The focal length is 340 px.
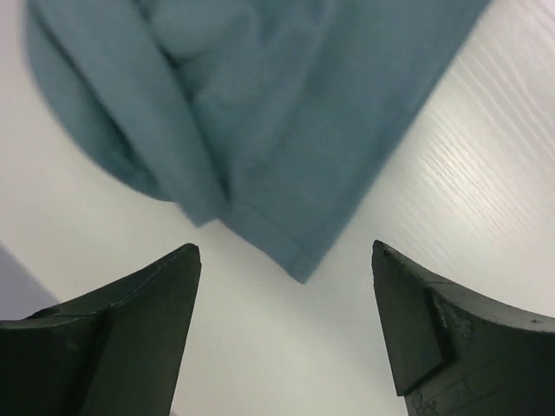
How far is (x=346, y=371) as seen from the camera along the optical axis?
0.813ft

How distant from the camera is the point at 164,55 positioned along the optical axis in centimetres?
20.7

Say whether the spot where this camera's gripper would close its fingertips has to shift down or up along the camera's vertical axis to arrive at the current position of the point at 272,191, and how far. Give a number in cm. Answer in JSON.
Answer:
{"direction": "up", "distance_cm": 3.0}

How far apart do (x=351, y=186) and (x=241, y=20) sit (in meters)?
0.114

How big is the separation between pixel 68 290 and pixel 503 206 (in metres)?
0.337

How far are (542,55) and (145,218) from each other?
0.257 meters

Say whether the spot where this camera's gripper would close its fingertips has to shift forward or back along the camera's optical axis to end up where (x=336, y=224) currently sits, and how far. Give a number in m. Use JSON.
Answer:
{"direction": "forward", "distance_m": 0.065}

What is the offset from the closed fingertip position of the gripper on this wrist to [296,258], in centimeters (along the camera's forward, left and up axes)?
(7.9, -0.9, -1.5)

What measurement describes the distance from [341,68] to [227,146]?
8.3cm

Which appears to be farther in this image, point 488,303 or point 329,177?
point 329,177

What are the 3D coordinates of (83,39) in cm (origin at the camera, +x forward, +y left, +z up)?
(21.2, 12.6, 10.7)

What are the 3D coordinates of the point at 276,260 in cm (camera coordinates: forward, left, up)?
(23.2, 0.4, -3.6)

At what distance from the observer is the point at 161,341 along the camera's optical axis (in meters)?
0.104

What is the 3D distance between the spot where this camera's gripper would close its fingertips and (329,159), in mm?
77

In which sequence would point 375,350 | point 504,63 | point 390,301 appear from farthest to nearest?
1. point 375,350
2. point 504,63
3. point 390,301

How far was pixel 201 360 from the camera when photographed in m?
0.280

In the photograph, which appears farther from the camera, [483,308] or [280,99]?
[280,99]

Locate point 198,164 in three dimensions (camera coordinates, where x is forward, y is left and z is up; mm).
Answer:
(222, 55, 29)

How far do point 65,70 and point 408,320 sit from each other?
258 millimetres

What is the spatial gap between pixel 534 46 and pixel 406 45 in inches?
2.32

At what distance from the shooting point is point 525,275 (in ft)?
0.642

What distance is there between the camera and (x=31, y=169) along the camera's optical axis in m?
0.263

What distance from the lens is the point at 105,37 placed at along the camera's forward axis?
21.1cm

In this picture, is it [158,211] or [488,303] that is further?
[158,211]

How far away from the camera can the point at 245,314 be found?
0.253m

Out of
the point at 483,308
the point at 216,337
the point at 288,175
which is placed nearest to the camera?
the point at 483,308

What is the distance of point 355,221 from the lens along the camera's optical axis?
0.211 m
